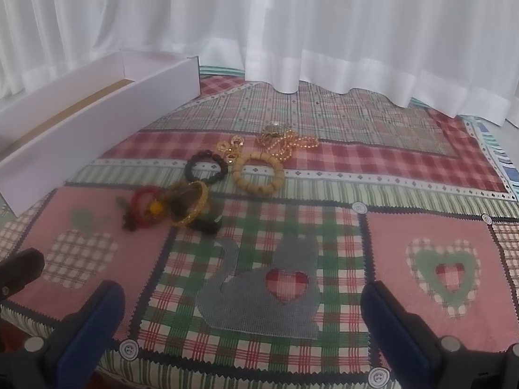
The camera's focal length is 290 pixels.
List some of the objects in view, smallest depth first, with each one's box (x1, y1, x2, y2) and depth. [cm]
1. gold bangle: [172, 180, 208, 227]; 34.9 cm
2. red bracelet: [129, 186, 164, 227]; 38.1 cm
3. gold bangle: [232, 152, 285, 195]; 41.9 cm
4. black beaded bracelet: [184, 150, 228, 186]; 47.4 cm

